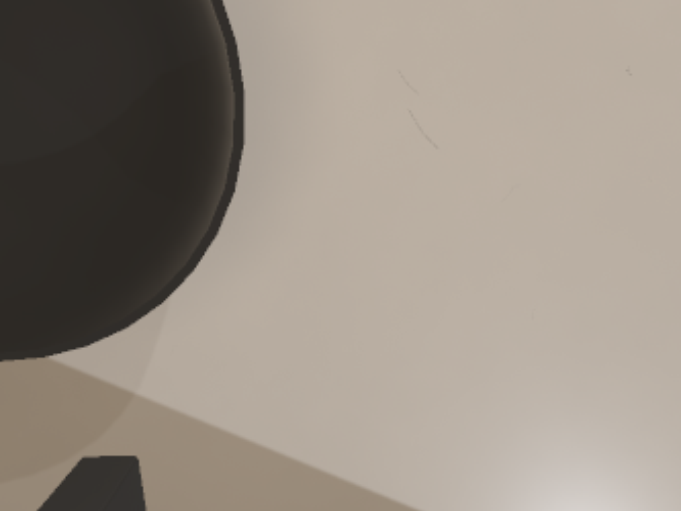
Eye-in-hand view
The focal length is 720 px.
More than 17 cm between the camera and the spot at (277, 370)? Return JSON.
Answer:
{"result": true}
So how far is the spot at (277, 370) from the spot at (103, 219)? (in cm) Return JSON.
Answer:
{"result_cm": 8.4}
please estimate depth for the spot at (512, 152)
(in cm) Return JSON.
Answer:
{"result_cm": 24.9}
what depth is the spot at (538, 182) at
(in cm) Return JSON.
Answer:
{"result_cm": 25.2}
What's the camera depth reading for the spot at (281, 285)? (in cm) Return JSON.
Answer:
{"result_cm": 27.4}
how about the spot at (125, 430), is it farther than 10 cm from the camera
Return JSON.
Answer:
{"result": true}
